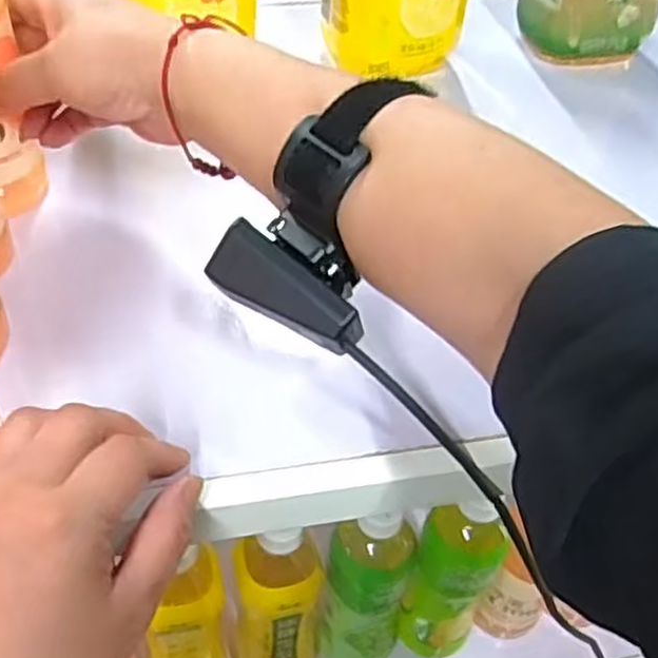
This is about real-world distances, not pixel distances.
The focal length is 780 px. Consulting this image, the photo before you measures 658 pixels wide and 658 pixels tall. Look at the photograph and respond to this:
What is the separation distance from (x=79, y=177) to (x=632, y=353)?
0.374 metres

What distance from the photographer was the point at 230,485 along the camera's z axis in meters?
0.334

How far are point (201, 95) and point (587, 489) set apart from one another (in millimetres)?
232

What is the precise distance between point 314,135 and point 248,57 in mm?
55

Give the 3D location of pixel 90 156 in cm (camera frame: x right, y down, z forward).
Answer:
(-15.6, -11.0, 51.2)

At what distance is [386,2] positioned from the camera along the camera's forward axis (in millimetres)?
561

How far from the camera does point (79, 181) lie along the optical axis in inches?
19.10

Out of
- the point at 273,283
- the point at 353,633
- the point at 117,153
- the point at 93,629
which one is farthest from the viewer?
the point at 353,633

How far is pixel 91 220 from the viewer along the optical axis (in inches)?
17.97

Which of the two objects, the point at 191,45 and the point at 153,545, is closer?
the point at 153,545

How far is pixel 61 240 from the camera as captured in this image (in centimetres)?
44.2

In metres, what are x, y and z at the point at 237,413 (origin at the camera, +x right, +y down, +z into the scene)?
(-0.043, 0.041, 0.362)

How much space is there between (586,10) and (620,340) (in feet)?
1.525

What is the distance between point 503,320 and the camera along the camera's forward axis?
278 mm

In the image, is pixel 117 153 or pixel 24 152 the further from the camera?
pixel 117 153

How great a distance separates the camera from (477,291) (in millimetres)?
281

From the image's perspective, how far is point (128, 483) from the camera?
0.284m

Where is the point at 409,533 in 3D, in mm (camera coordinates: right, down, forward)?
(57, 146, 544)

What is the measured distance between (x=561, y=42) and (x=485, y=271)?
16.45 inches

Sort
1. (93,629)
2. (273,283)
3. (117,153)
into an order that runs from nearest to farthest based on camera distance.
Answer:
(93,629), (273,283), (117,153)

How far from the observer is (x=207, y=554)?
0.527 meters

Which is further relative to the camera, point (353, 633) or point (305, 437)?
point (353, 633)

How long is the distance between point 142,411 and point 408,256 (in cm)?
14.9
